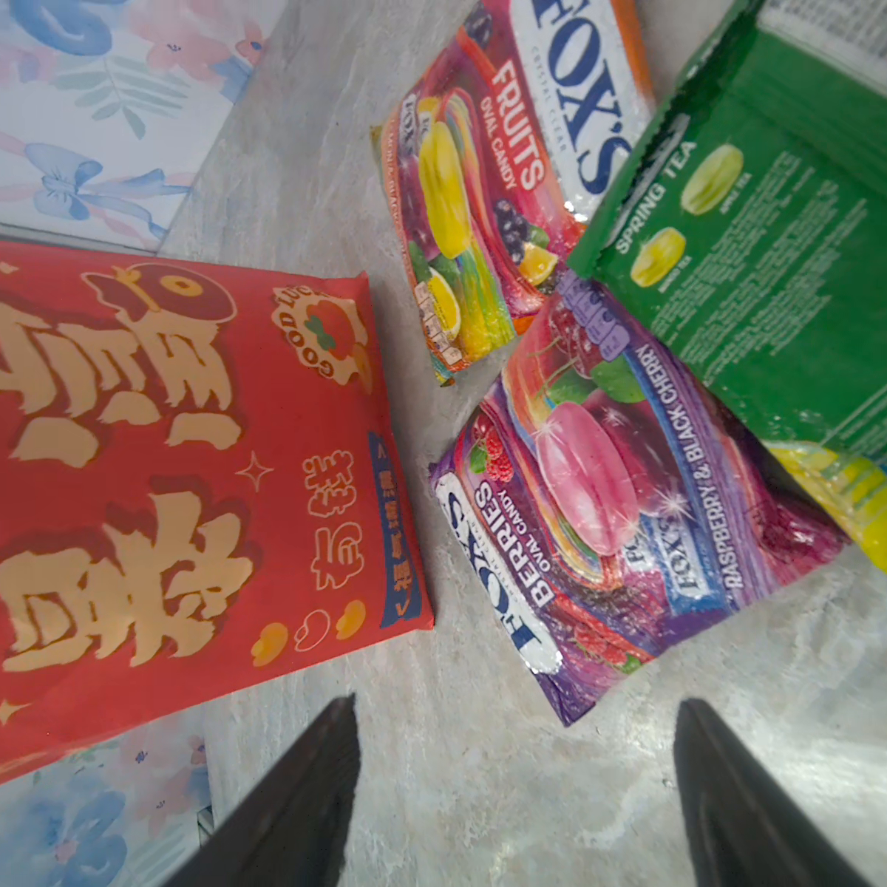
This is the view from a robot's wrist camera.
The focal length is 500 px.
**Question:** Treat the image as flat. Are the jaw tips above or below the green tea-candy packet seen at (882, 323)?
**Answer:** Below.

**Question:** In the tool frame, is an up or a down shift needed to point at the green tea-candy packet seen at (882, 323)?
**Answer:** Up.

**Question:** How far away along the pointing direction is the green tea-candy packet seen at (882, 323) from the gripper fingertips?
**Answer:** 5.6cm.

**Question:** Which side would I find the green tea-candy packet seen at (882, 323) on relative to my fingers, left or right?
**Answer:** Right.

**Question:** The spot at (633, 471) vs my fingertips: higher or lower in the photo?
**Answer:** Higher.

